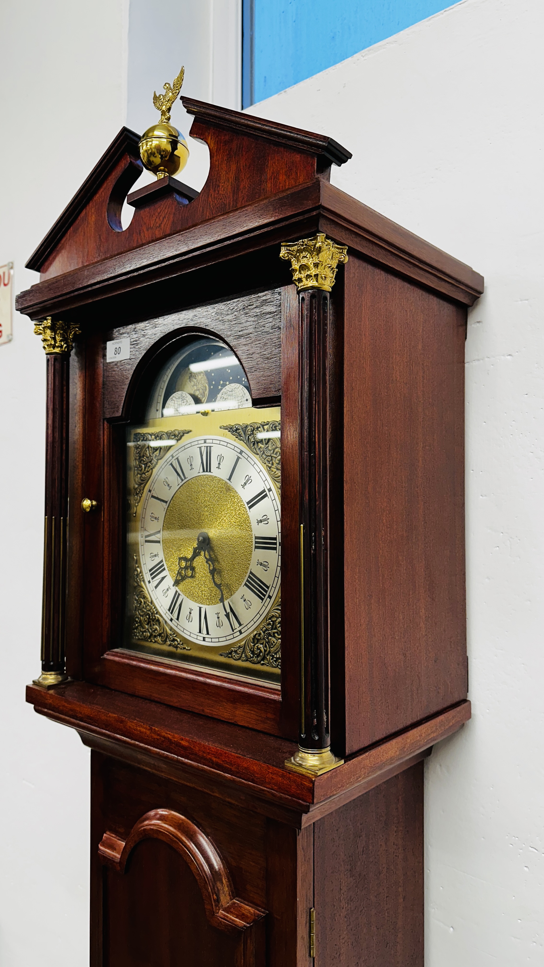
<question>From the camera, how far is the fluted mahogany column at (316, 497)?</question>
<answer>Roughly 33.5 in.</answer>
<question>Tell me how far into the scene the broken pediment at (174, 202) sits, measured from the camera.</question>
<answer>Roughly 39.3 in.</answer>
